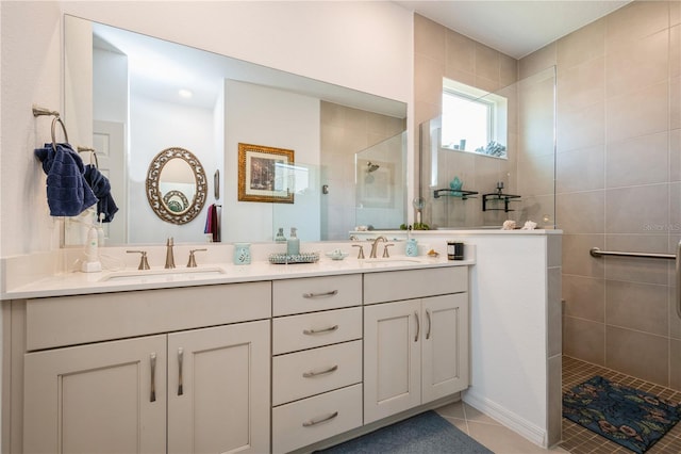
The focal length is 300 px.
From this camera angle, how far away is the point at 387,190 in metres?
2.34

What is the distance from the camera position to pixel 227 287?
3.75 ft

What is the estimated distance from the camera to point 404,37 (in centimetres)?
238

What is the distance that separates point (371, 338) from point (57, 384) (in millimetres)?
1150

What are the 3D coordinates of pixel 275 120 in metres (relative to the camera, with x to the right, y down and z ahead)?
(-0.40, -0.65, 1.84)

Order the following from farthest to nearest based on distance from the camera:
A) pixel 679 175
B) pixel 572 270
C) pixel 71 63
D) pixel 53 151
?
pixel 572 270 → pixel 679 175 → pixel 71 63 → pixel 53 151

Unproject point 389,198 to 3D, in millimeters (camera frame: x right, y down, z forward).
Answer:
(389, -222, 2357)

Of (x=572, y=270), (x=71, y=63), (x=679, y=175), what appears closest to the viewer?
(x=71, y=63)

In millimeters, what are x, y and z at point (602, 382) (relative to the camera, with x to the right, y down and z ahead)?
(1807, 1066, 2066)

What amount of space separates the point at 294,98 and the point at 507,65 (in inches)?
92.2

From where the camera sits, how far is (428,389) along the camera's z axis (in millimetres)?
1618

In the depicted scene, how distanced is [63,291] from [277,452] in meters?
0.98

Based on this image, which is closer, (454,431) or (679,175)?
(454,431)

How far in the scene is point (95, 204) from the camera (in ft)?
4.10

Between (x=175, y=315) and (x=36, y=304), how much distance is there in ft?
1.22

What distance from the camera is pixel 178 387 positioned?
1.06 meters

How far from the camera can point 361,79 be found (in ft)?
7.10

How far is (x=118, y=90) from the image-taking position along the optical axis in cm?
146

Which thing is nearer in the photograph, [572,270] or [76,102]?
[76,102]

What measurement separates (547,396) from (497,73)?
2.77 meters

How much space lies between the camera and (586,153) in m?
2.43

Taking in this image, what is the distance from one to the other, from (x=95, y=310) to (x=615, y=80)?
11.4ft

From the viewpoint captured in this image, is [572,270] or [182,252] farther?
[572,270]
